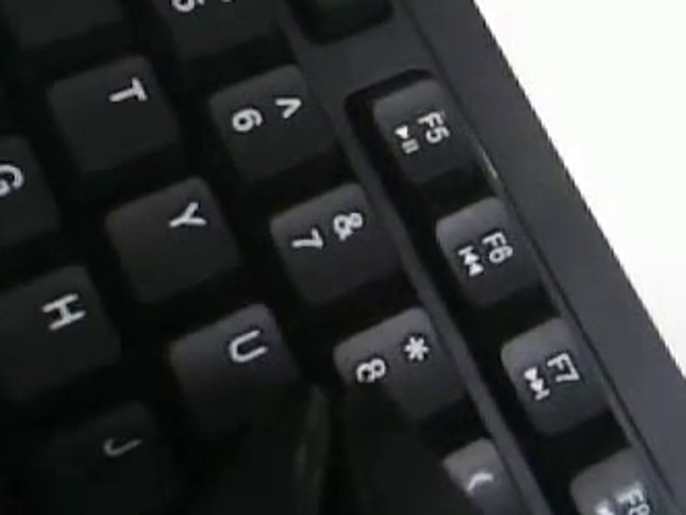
(1) Need depth of point (554, 224) from the camera. Use centimetres.
Solution: Approximately 14 cm
(2) Depth estimate for point (170, 249), please. Use centimetres.
Solution: Approximately 13 cm
(3) dist point (565, 441) to point (178, 220), in centimetres?
Solution: Approximately 6 cm
(4) Give an estimate of the distance between point (645, 129) and point (170, 249). Use centimetres.
Solution: Approximately 9 cm
(5) Depth of point (565, 441) from the viewer, in centimetres?
Solution: Approximately 13 cm
(6) Could you estimate how far point (645, 129) is from the camera, in centimetres?
Solution: Approximately 18 cm
(7) Calculate the distance from point (69, 118) to point (356, 456). Use centimetres.
Solution: Approximately 6 cm
